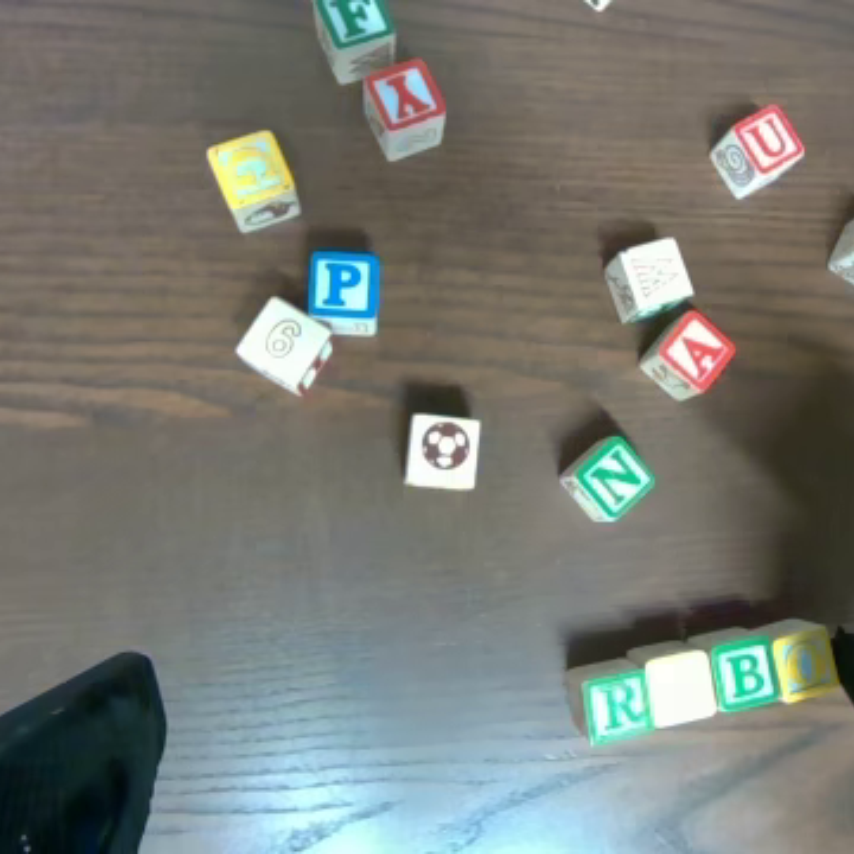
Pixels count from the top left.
The left/right displacement of the pale block relative to the tool tip is 2.6 inches right.
The axial distance from the jaws to the pale block is 7.3 inches.
